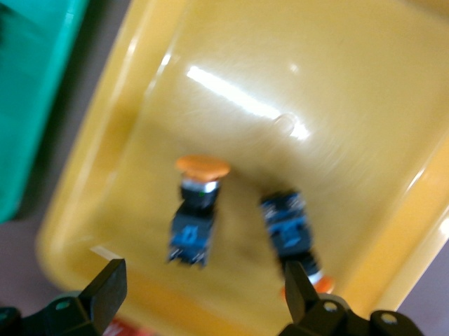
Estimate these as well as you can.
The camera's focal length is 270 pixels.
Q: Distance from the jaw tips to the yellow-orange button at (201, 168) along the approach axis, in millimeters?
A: 32 millimeters.
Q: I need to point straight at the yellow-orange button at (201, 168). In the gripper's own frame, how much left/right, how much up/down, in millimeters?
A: Move the gripper 6 millimeters to the left and 57 millimeters up.
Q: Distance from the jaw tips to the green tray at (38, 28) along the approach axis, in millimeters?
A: 73 millimeters.
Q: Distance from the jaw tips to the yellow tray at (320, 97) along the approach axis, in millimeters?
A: 50 millimeters.
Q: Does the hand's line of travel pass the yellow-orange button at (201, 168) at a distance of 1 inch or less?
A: no
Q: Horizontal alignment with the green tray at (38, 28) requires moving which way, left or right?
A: Confirmed: left.
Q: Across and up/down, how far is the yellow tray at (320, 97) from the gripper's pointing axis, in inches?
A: Aligning the claw with the yellow tray at (320, 97) in the tool frame takes 3.2 inches to the right and 4.3 inches up.
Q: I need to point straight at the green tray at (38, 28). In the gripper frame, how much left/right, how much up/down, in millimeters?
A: The in-plane displacement from the gripper axis to the green tray at (38, 28) amounts to 140 millimeters to the left and 166 millimeters up.
